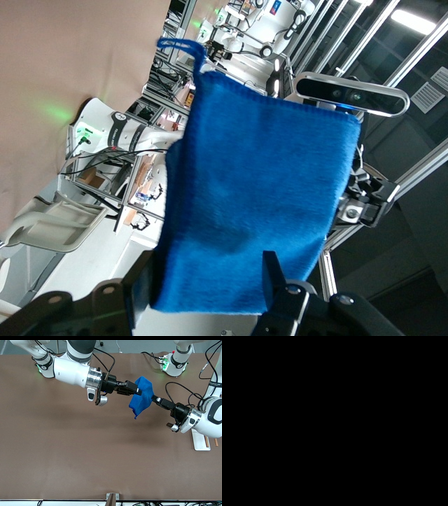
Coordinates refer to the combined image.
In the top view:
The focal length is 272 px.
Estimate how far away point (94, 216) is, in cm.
142.1
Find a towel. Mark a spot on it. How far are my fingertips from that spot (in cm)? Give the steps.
Where the fingertips would meet: pixel (209, 273), depth ≈ 16.4 cm
Towel: pixel (259, 189), depth ≈ 17.5 cm
Forward = object depth - fingertip depth = 17.5 - 16.4 = 1.1 cm
Right of the fingertips ≈ 3.2 cm
Down from the fingertips ≈ -5.0 cm
Straight-line distance = √(forward² + right² + down²) = √(1.1² + 3.2² + (-5.0)²) = 6.0 cm
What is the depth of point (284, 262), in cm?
18.1
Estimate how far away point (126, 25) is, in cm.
94.7
